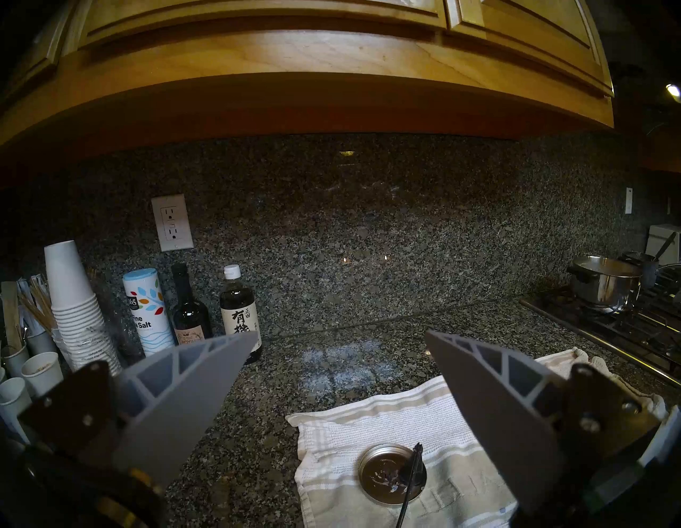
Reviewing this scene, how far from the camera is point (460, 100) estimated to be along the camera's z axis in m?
0.345

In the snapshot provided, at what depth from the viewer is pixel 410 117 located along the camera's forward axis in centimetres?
45.5

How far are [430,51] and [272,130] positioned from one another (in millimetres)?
311

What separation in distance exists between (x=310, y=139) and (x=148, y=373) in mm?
541

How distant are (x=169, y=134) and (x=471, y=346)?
534mm

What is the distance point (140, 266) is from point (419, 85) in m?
0.605

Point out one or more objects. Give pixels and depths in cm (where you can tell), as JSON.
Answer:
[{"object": "salt canister", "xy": [147, 311], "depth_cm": 46.0}, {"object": "pot", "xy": [604, 285]}, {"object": "metal lid", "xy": [392, 473], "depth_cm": 28.0}]

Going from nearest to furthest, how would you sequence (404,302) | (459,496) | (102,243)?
(459,496) < (102,243) < (404,302)

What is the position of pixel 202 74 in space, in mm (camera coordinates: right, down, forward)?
(-137, -189, 223)

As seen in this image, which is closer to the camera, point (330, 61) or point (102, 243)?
point (330, 61)

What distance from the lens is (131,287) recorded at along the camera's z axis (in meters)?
0.440

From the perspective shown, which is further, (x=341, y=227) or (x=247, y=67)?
(x=341, y=227)

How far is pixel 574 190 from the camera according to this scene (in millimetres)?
719

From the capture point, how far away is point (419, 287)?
0.667 meters

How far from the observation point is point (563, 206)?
720 millimetres

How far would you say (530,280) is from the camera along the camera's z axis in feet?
2.482

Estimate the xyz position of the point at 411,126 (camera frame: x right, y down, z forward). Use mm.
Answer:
(148, -284, 510)

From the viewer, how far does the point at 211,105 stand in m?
0.320
